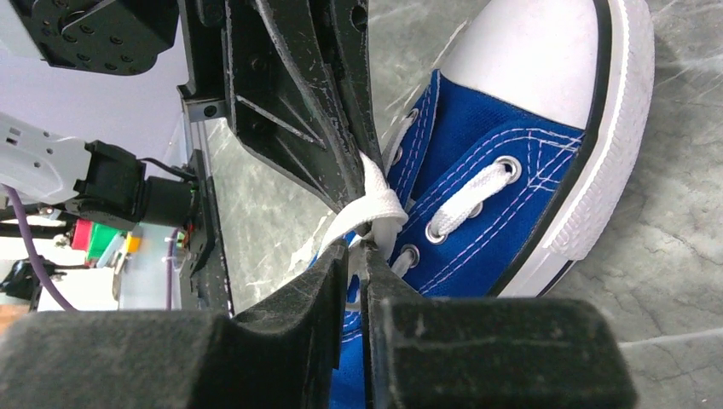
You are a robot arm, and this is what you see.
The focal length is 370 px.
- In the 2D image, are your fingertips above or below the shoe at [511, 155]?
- In the 2D image, the fingertips are below the shoe at [511, 155].
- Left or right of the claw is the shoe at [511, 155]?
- I'd say right.
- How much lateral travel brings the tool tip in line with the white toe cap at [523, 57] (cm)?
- 6cm to the right, more or less.
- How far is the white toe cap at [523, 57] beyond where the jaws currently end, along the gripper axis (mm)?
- Looks like 35mm.
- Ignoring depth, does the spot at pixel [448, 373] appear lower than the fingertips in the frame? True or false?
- True.
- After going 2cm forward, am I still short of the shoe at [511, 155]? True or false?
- false
